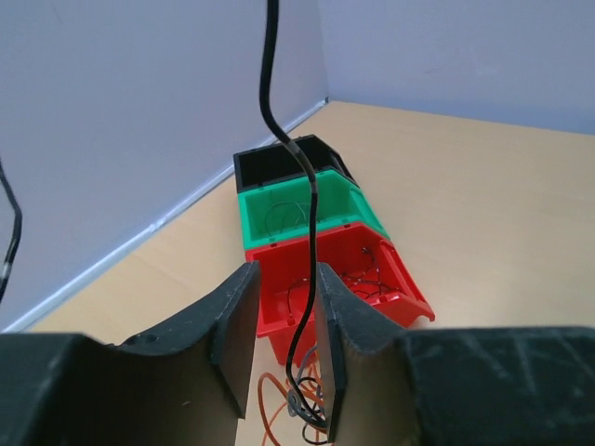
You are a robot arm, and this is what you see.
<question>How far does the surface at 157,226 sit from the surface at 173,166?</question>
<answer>About 11 cm, straight-line.</answer>
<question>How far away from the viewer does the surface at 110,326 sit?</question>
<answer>Its depth is about 47 cm.</answer>
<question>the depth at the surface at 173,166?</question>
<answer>The camera is 63 cm from the surface at 173,166.</answer>
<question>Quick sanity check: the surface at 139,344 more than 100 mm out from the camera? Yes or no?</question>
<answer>No.</answer>
